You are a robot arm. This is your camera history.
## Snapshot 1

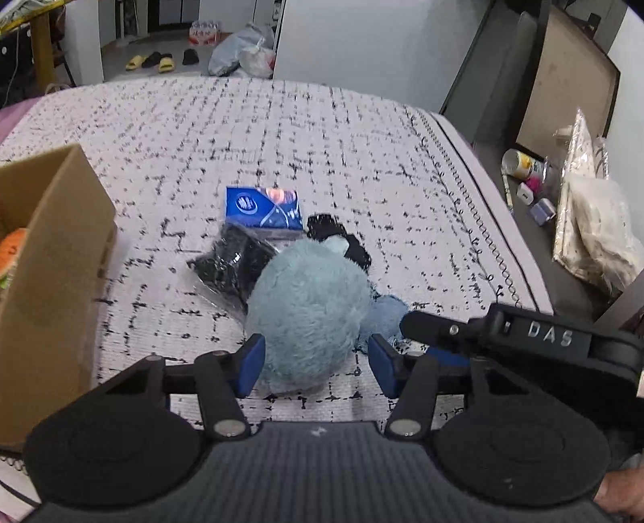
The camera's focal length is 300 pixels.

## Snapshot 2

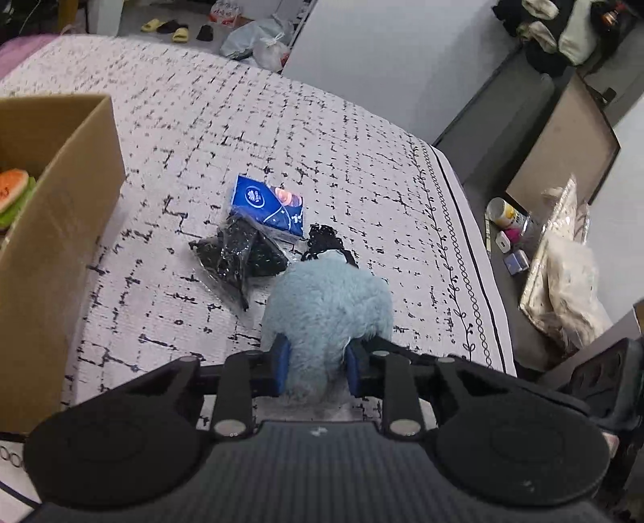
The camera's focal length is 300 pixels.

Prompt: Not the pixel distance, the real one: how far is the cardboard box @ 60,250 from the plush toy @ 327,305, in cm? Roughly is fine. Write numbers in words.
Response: fifteen centimetres

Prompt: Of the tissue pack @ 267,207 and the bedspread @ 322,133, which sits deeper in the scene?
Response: the bedspread

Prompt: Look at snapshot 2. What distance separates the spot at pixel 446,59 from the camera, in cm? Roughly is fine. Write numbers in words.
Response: one hundred eight centimetres

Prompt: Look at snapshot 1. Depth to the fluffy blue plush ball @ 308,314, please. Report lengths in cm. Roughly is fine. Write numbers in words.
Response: sixteen centimetres

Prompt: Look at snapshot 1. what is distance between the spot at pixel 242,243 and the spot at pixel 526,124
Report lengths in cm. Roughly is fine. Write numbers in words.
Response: sixty-five centimetres

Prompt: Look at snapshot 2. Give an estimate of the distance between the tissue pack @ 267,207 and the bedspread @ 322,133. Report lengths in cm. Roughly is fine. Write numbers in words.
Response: twenty-two centimetres

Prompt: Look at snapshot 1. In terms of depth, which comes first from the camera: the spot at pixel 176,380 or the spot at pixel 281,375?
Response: the spot at pixel 176,380

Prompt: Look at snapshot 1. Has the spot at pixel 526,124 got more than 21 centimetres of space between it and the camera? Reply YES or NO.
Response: YES

